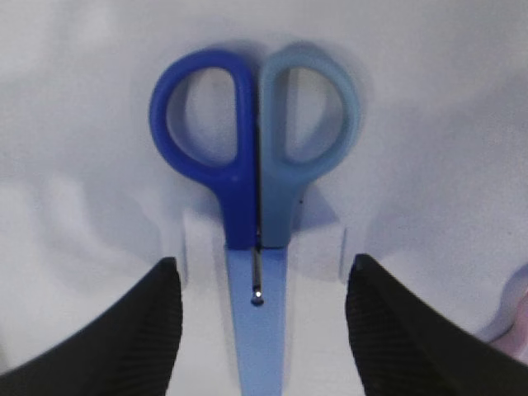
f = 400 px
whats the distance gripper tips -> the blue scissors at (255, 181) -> about 2.9 centimeters
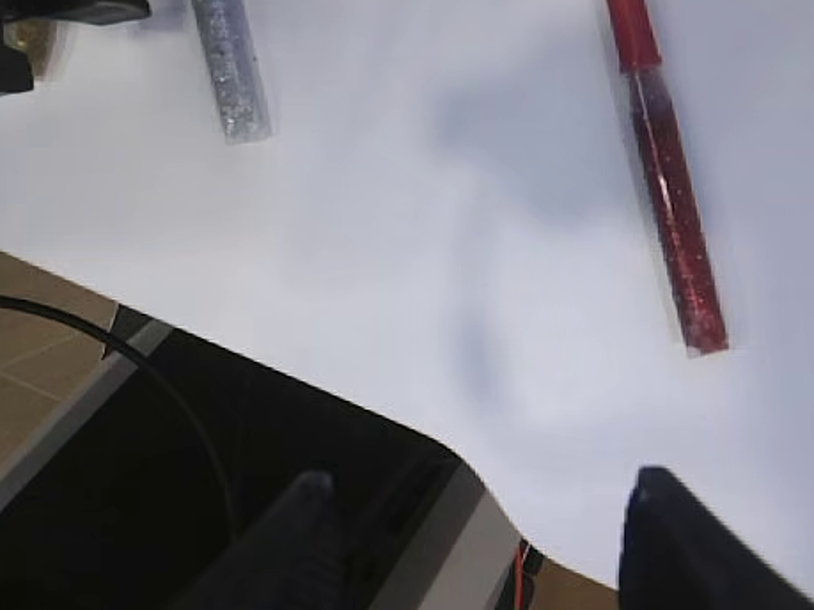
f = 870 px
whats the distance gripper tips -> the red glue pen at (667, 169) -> about 19.0 centimeters
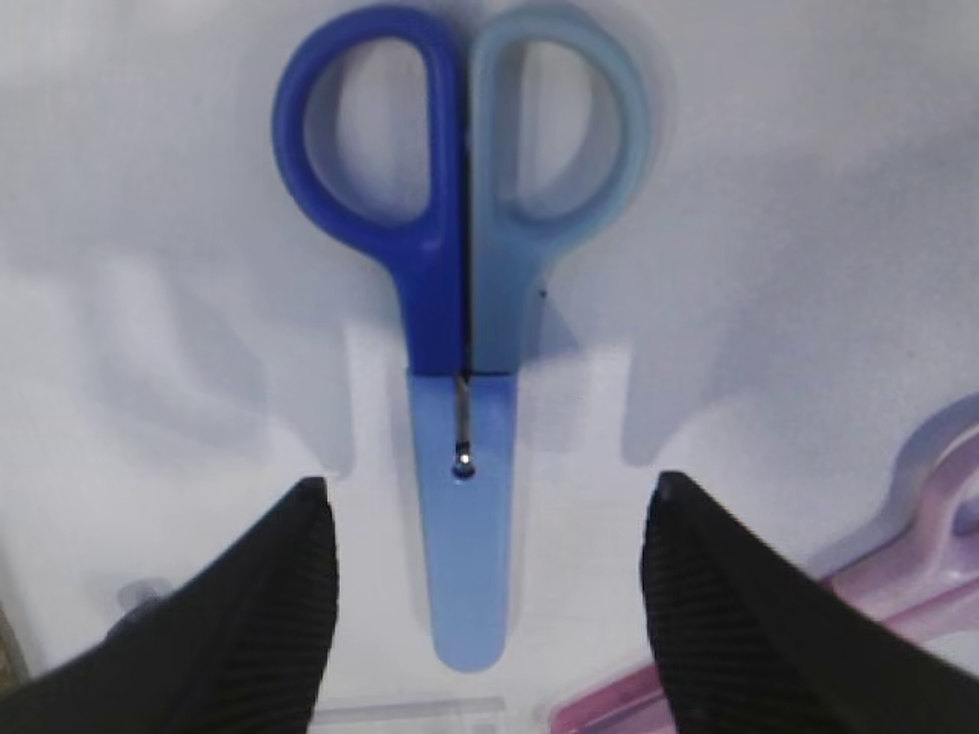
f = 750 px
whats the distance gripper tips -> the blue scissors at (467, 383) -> about 1.8 centimeters
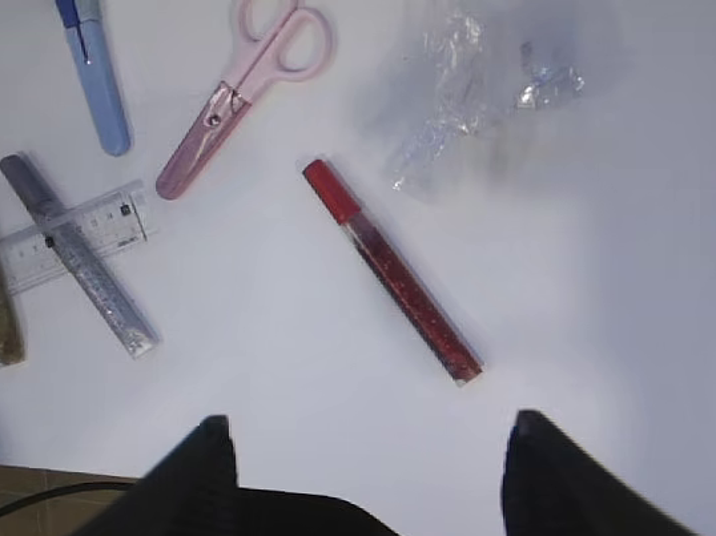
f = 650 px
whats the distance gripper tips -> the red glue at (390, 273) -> about 19.9 centimeters
